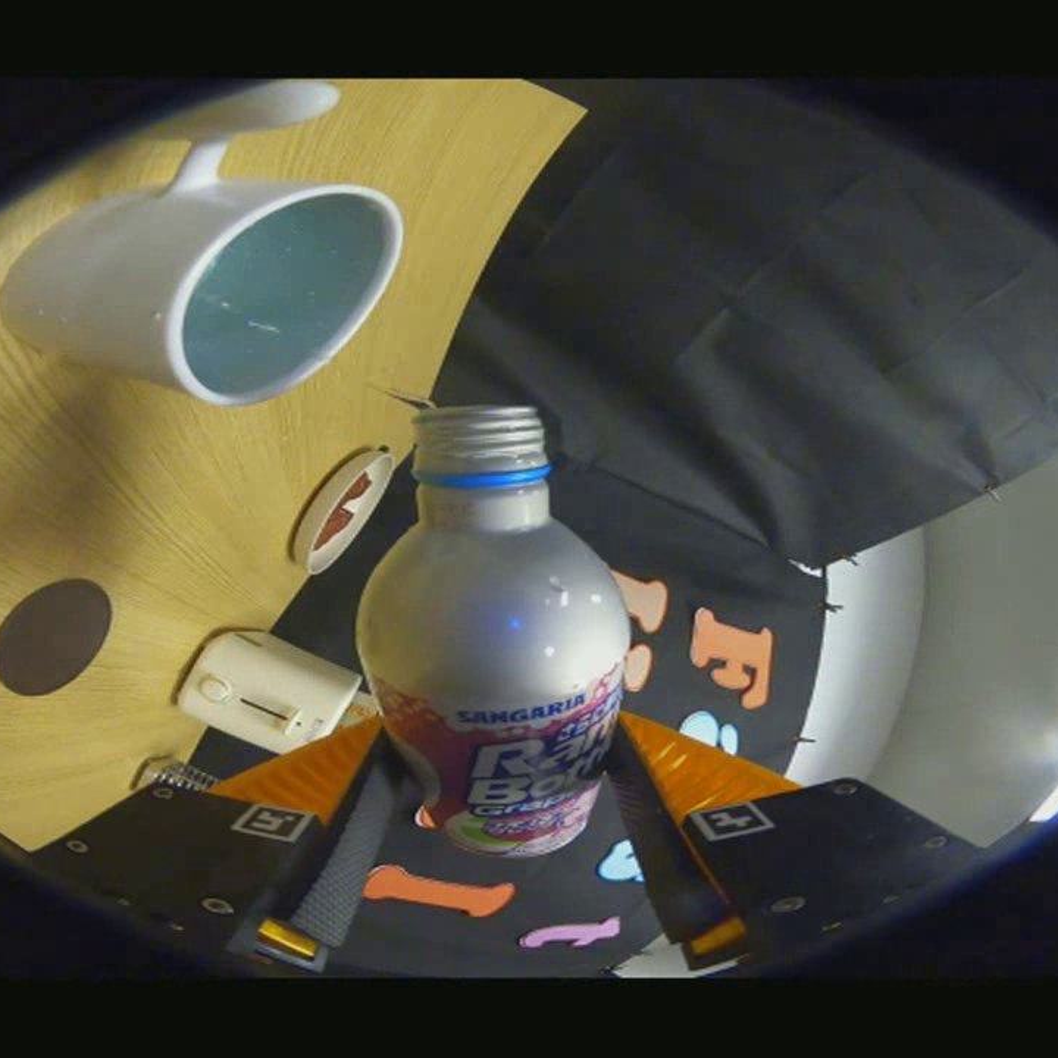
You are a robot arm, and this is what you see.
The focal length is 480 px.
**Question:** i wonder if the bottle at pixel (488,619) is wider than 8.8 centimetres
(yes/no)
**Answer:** No.

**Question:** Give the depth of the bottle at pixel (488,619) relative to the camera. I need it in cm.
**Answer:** 9.4

